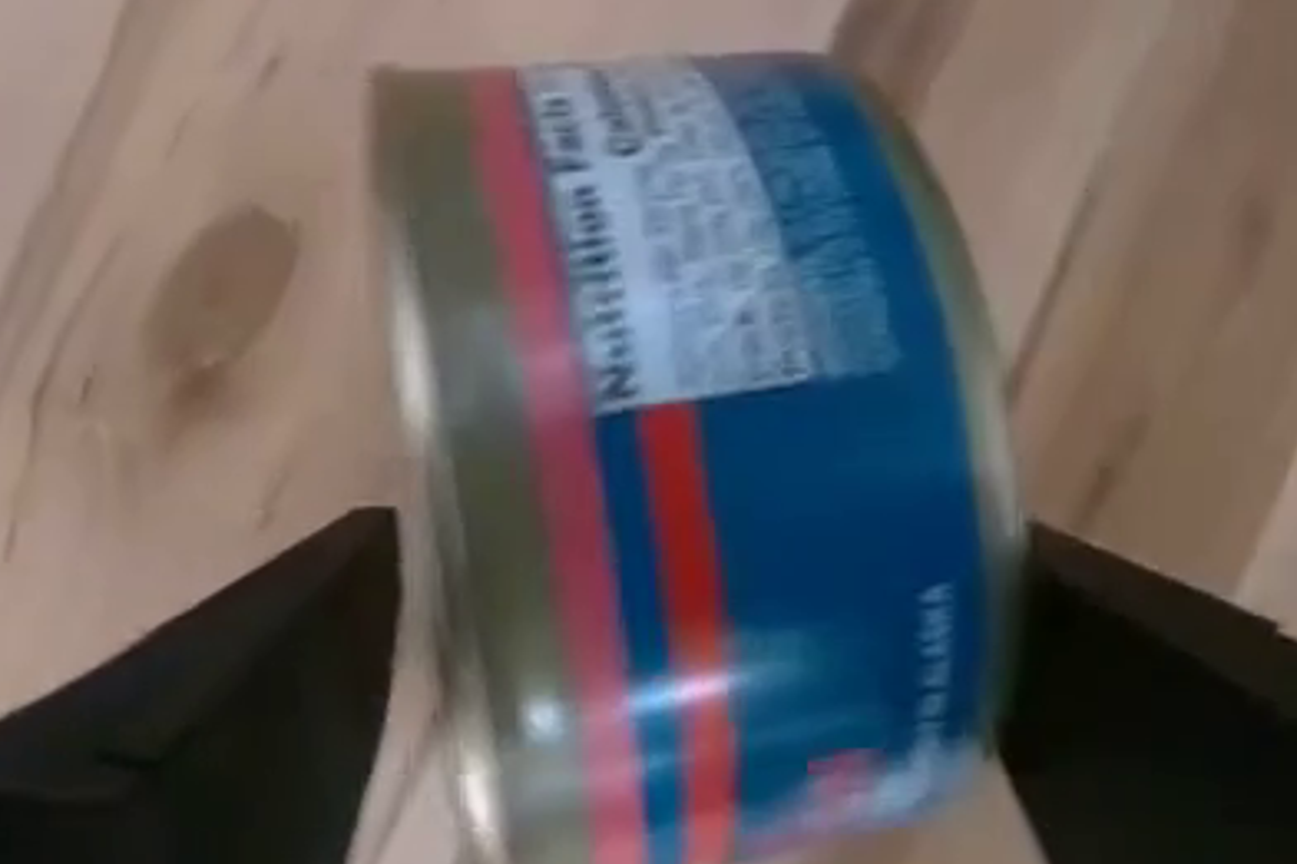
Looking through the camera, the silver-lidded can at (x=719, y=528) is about 7.4 centimetres away.
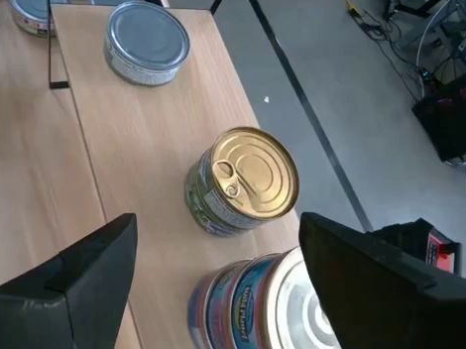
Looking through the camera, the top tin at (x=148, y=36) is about 32.0 centimetres away.
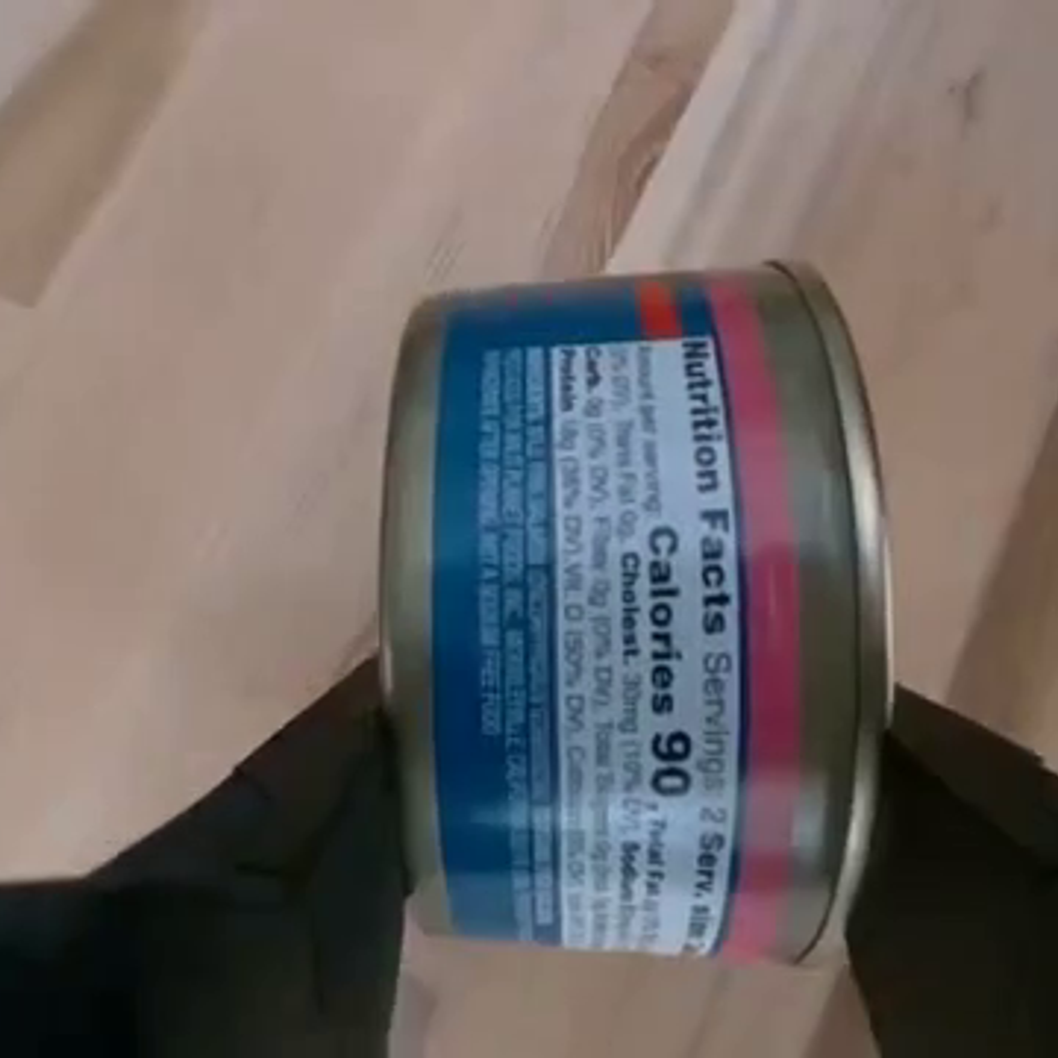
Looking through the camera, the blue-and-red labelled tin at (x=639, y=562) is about 8.2 centimetres away.
